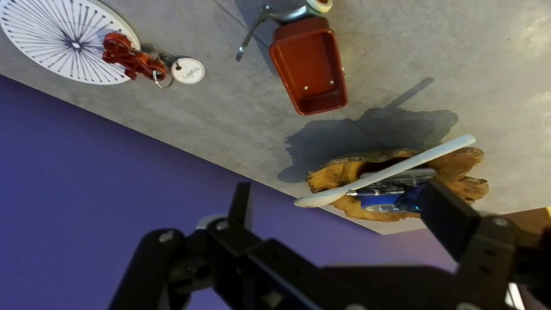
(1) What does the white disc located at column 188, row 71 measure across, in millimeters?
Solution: 31 millimeters
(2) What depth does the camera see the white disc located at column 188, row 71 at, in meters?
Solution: 0.309 meters
